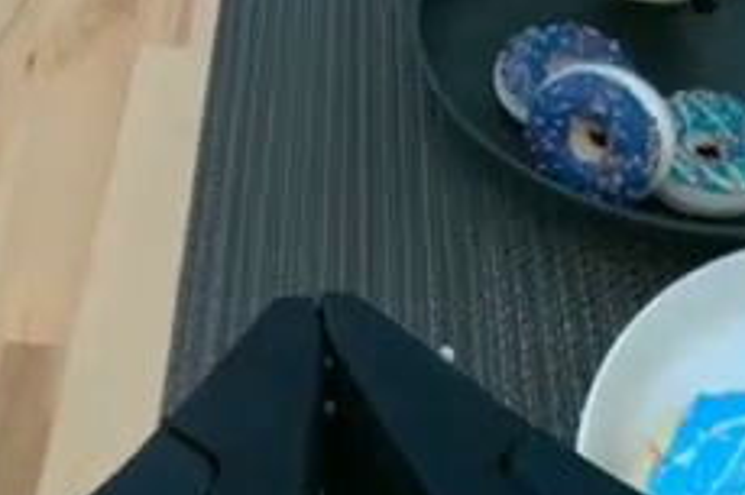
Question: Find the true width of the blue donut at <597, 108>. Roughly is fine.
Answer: 5 centimeters

